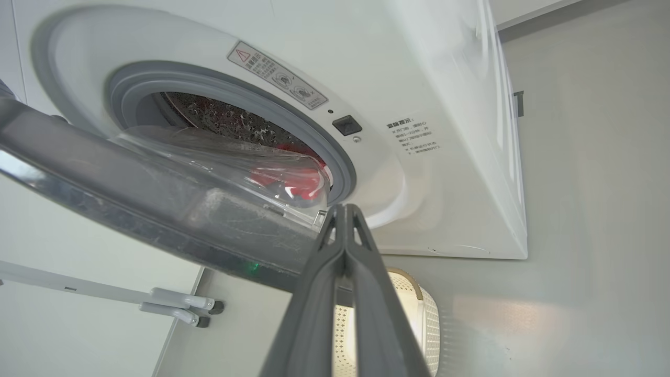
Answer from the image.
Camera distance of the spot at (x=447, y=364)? 18.0 in.
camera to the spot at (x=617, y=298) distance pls 13.3 in.
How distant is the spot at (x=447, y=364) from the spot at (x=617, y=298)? 10.7 in.
